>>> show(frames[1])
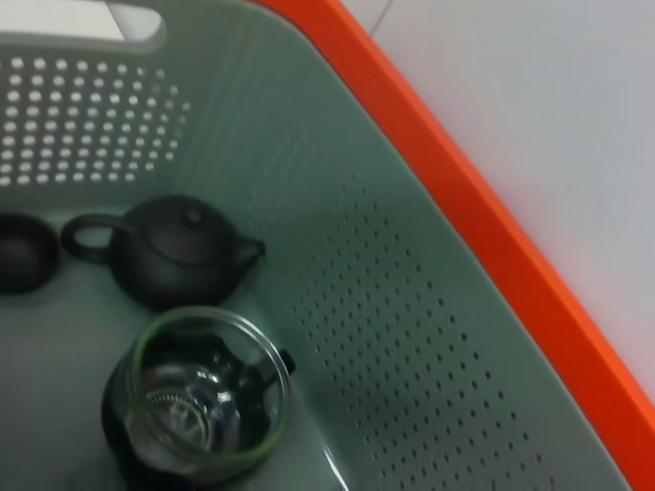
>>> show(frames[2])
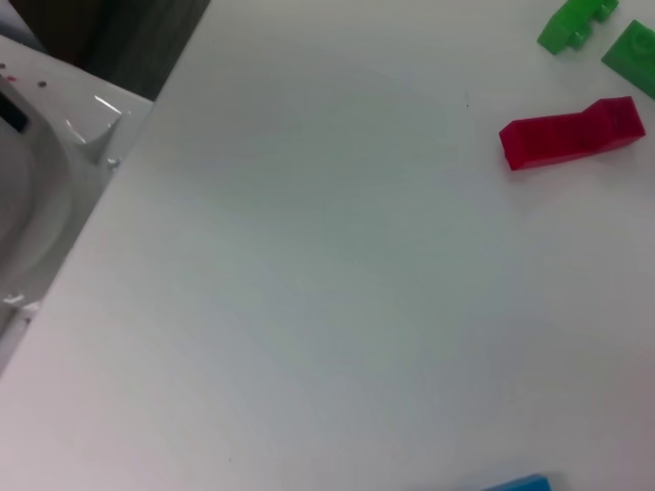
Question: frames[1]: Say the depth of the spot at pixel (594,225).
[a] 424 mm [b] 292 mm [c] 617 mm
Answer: b

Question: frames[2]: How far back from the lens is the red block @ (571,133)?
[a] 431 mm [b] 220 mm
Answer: b

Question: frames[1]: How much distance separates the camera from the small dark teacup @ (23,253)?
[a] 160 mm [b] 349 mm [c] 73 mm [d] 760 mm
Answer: b

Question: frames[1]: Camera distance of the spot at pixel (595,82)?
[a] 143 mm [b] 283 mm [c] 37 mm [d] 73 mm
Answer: b

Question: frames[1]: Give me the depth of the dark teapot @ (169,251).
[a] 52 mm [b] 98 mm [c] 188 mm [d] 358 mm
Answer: d

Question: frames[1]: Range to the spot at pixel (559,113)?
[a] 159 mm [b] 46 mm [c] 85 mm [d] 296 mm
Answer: d

